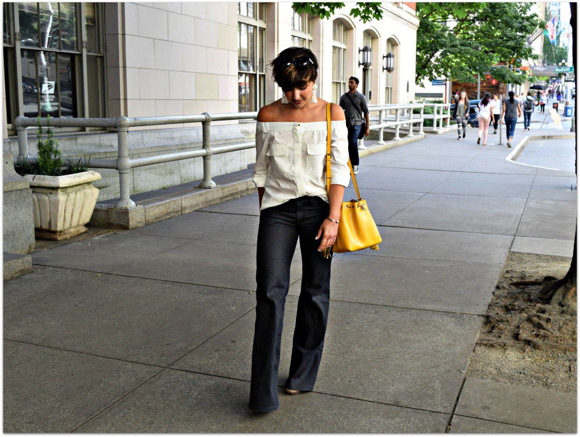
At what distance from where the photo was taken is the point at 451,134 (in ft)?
86.7

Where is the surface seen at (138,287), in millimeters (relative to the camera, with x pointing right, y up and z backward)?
(-1295, -589, -5629)

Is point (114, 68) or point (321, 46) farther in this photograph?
point (321, 46)

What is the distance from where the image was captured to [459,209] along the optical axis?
9602mm

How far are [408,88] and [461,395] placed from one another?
2759 cm

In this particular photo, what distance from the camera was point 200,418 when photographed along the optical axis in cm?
339

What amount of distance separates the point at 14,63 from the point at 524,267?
6.66m

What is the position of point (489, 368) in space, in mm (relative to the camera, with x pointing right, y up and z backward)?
(1218, -917, -4031)

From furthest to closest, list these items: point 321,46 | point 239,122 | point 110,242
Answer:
point 321,46
point 239,122
point 110,242

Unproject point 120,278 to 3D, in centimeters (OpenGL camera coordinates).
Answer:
(-152, -53, -590)

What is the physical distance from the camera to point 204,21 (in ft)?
39.3

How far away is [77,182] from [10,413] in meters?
4.25

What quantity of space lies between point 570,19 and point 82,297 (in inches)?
178

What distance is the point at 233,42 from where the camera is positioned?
1305 cm

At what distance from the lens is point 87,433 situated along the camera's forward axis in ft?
10.5

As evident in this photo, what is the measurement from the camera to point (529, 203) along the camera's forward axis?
33.3ft

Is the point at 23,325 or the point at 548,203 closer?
the point at 23,325

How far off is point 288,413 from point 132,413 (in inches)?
31.8

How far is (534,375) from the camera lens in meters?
3.94

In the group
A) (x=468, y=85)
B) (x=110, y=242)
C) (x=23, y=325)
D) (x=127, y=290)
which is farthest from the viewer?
(x=468, y=85)

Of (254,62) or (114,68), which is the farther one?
(254,62)

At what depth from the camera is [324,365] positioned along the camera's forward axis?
4.06m

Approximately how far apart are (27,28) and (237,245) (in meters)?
4.24
